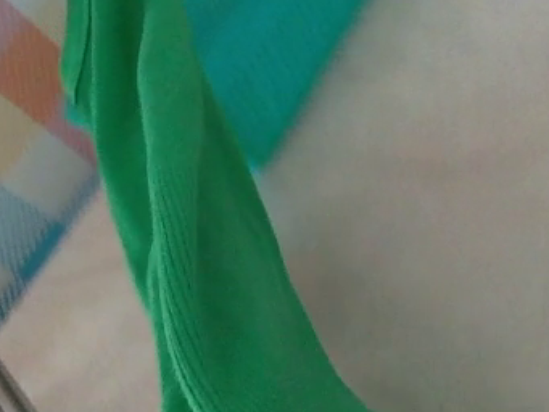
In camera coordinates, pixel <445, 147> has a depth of 50 cm.
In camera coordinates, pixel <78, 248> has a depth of 73 cm.
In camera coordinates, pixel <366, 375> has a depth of 42 cm.
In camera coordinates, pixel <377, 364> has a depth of 42 cm.
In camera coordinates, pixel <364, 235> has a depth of 49 cm.
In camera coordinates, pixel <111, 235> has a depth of 71 cm.
